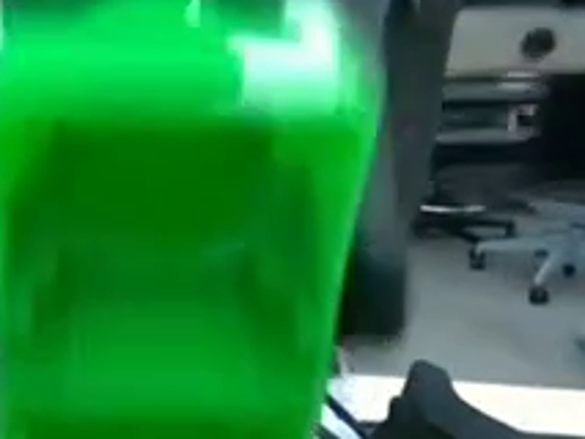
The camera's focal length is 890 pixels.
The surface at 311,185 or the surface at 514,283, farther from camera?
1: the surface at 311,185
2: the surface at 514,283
2
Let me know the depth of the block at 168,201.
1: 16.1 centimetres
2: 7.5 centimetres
2
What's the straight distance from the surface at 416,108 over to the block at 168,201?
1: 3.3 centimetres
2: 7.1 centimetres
2
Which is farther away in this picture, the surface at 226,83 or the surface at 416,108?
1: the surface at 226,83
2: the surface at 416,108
2
